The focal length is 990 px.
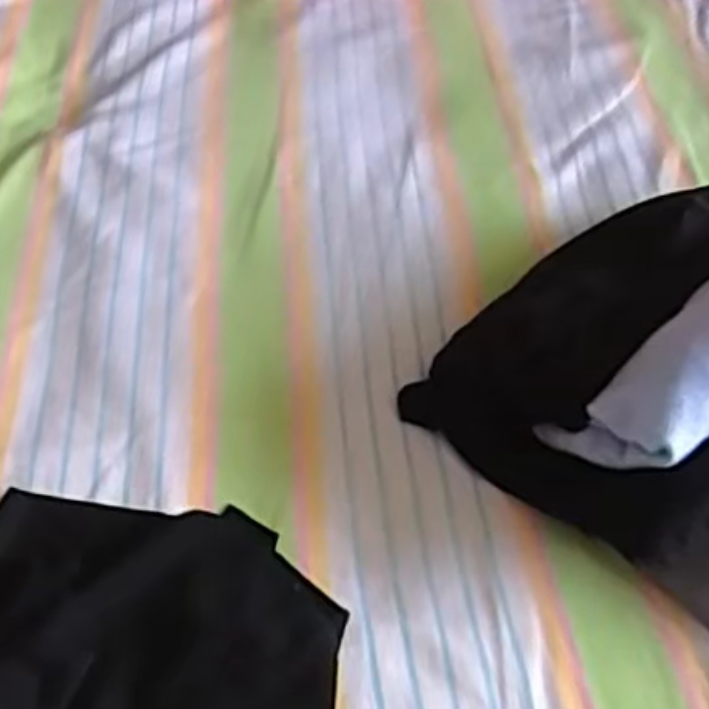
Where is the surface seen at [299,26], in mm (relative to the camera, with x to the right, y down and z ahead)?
(-57, -333, 997)

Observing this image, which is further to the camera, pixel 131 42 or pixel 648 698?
pixel 131 42

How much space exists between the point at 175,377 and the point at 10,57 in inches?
16.11

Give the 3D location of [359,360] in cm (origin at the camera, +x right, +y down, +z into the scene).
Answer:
(0.2, 0.4, 72.1)

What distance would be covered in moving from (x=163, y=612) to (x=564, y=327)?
30.1 cm

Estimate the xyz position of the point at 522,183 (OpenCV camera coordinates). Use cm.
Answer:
(13.9, -14.5, 85.2)

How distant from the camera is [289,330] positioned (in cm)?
73.4

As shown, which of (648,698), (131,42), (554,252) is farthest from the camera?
(131,42)

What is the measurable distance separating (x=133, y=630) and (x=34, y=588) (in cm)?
6.3

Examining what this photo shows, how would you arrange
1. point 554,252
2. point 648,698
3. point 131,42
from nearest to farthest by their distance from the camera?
point 648,698
point 554,252
point 131,42

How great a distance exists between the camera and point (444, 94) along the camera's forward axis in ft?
3.093

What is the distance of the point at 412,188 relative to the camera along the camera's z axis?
0.845 meters

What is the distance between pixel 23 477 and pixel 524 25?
0.719m

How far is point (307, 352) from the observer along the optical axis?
72.1 centimetres

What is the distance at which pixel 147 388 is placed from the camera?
2.177 feet

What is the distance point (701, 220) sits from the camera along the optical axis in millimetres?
711

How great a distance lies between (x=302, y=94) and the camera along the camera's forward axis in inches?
36.79

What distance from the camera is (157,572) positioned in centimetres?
55.8

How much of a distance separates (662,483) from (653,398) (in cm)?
4.9

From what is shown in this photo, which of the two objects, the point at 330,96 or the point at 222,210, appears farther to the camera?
the point at 330,96

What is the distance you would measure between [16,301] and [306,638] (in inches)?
13.27

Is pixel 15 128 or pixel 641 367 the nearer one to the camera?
pixel 641 367

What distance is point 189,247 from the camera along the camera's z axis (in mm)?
760
